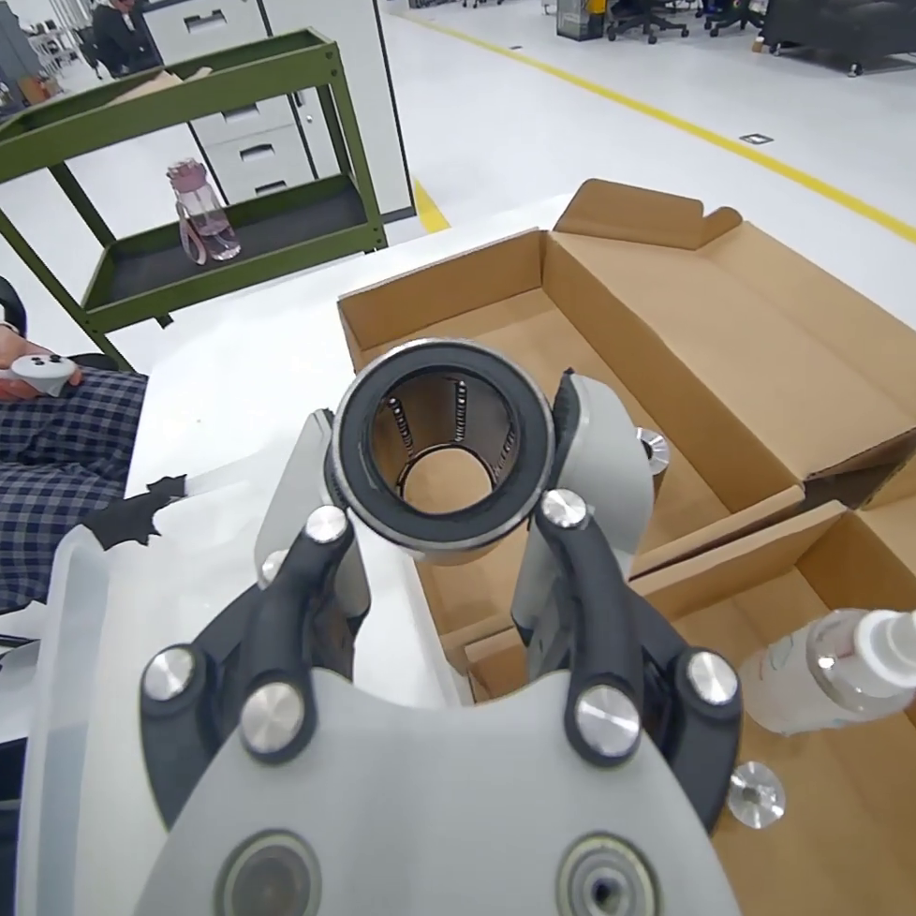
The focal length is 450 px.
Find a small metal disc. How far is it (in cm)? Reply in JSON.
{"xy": [757, 793], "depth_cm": 17.4}
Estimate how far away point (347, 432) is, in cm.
10.7
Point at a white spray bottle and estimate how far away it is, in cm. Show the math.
Position in the image: (822, 673)
Opposite edges: (844, 609), (867, 722)
Size in the image = sqrt((867 - 844)**2 + (722 - 609)**2) = 115 px
True size ~ 4.2 cm
Depth = focal length * true size / size in the image = 450 * 4.2 / 115 = 16.4 cm
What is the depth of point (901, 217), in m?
1.449
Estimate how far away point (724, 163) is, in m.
1.856
